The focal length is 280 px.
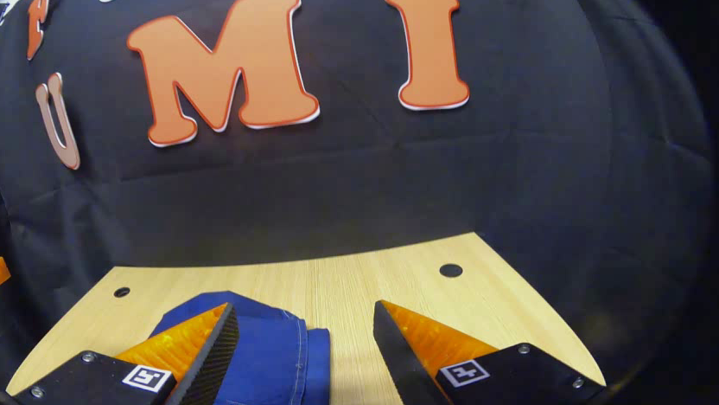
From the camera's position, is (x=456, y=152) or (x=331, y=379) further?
(x=456, y=152)

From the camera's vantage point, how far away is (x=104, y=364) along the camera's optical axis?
4.8 cm

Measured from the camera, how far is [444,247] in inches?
26.83

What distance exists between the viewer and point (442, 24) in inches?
16.07

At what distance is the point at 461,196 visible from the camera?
2.126ft

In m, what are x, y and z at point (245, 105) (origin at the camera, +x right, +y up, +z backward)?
(-0.193, 0.195, -0.428)

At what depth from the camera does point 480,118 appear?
0.539m

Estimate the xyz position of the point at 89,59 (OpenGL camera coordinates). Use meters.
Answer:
(-0.524, 0.337, -0.278)

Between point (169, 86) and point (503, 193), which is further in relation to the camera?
point (503, 193)

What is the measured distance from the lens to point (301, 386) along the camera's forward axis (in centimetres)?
30.4

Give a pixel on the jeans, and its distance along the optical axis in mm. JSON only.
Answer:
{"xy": [279, 369], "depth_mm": 331}

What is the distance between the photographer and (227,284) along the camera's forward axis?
55.7 cm

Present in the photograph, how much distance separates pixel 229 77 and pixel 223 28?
10.8 centimetres

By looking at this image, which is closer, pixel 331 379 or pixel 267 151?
pixel 331 379

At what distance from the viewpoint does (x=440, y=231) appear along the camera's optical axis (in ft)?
2.261

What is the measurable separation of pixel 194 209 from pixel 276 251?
22.1 centimetres

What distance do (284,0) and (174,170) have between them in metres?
0.434

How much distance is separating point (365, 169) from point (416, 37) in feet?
1.031
